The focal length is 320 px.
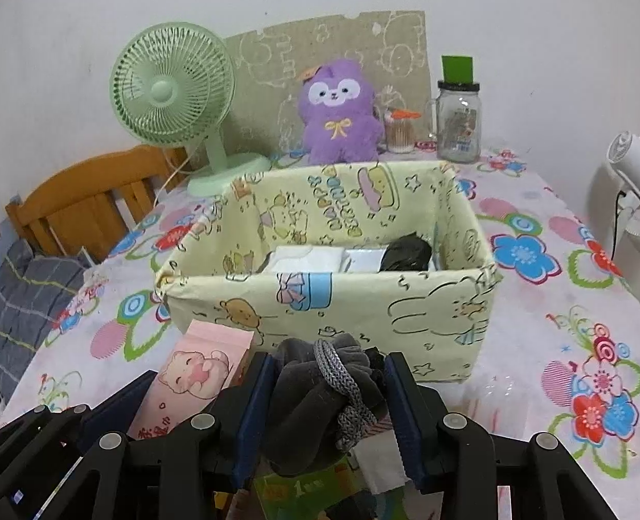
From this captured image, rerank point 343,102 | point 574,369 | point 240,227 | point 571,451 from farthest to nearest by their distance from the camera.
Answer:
point 343,102
point 240,227
point 574,369
point 571,451

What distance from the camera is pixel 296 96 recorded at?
0.587m

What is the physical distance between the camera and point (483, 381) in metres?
0.185

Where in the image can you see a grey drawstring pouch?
(320, 401)

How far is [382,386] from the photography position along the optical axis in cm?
11.1

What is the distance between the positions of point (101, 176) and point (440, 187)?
85.4 cm

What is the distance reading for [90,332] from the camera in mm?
298

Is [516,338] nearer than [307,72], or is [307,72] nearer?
[516,338]

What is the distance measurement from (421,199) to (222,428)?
24.4 cm

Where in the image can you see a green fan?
[176,93]

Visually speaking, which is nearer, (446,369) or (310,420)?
(310,420)

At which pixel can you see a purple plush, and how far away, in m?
[339, 108], 0.488 m

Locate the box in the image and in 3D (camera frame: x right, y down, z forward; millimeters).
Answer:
(356, 308), at (18, 24, 153)

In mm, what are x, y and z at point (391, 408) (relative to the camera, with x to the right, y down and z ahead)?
(24, 50, 96)

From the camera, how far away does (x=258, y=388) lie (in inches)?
3.72

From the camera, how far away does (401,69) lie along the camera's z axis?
52.5 centimetres

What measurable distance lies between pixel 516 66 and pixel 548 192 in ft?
1.034

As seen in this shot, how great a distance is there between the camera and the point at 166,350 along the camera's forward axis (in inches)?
10.21

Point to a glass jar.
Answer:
[459, 118]

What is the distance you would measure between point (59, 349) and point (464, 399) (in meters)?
0.432

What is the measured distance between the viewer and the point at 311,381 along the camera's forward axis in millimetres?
109

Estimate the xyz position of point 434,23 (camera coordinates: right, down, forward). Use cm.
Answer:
(21.2, -45.8, 45.3)
